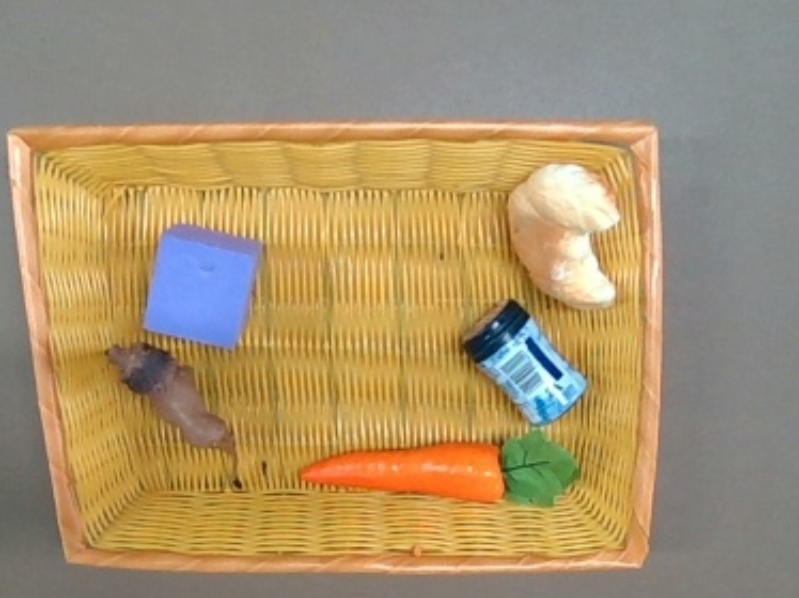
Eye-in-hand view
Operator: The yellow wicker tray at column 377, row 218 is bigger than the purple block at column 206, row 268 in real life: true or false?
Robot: true
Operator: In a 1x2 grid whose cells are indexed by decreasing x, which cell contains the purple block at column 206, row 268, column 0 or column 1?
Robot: column 1
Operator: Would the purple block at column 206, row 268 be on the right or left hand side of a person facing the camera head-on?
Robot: right
